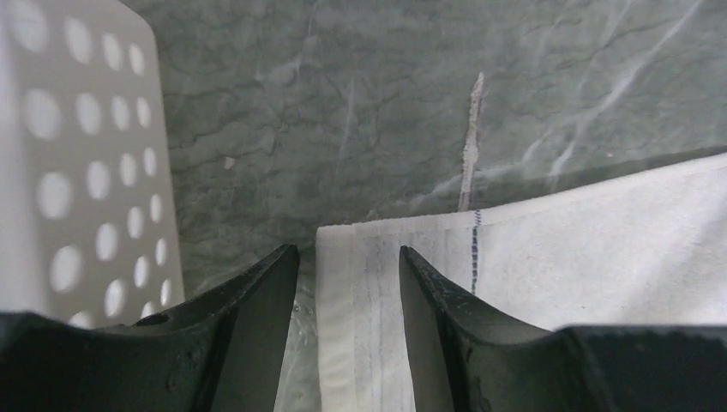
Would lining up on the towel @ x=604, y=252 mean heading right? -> Yep
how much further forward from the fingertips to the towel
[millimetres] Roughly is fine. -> 16 millimeters
